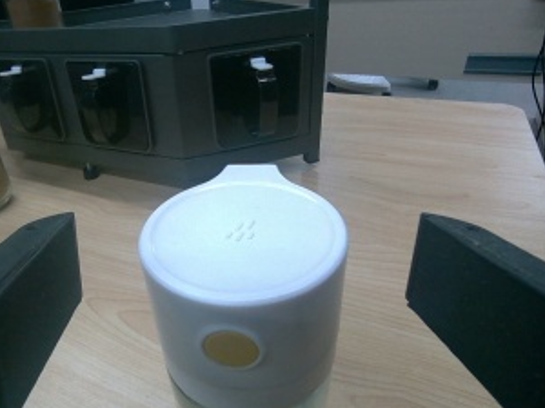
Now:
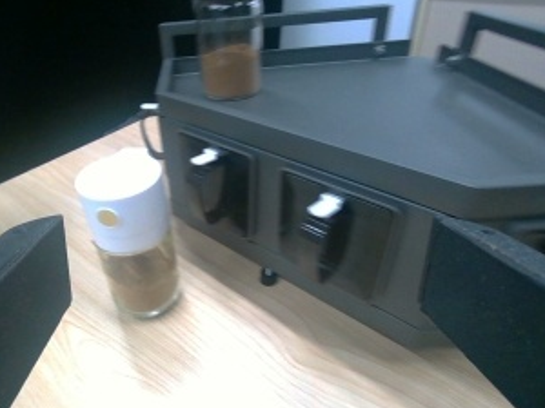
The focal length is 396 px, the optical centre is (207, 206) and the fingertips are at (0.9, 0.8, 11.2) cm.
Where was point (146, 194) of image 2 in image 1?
out of view
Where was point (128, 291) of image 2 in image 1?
out of view
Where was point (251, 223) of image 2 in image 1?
[62, 124]
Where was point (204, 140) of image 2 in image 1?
[10, 59]
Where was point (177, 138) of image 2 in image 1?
out of view
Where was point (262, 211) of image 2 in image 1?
[65, 108]
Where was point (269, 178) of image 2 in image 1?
[61, 75]
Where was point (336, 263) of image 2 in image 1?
[124, 135]
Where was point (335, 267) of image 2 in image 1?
[122, 136]
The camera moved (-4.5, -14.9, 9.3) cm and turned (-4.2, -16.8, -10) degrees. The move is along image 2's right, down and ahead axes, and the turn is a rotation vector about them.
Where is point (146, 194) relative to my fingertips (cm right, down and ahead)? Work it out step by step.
Match in image 1: out of view, so can't triangulate
Depth ≈ 27.5 cm
Right of the camera = (x - centre x) · depth / focal length = (146 - 207) · 27.5 / 396 = -4.2 cm
Down from the camera = (y - centre y) · depth / focal length = (194 - 206) · 27.5 / 396 = -0.8 cm
From the fingertips = (right, down, depth) - fingertips = (-4.2, -0.8, 27.5) - (0.9, 0.8, 11.2) = (-5.1, -1.6, 16.3) cm
Between the fingers? no
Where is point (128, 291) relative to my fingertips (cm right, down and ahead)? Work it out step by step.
Match in image 1: out of view, so can't triangulate
Depth ≈ 33.2 cm
Right of the camera = (x - centre x) · depth / focal length = (128 - 207) · 33.2 / 396 = -6.6 cm
Down from the camera = (y - centre y) · depth / focal length = (291 - 206) · 33.2 / 396 = 7.1 cm
From the fingertips = (right, down, depth) - fingertips = (-6.6, 7.1, 33.2) - (0.9, 0.8, 11.2) = (-7.5, 6.3, 22.0) cm
Between the fingers? no
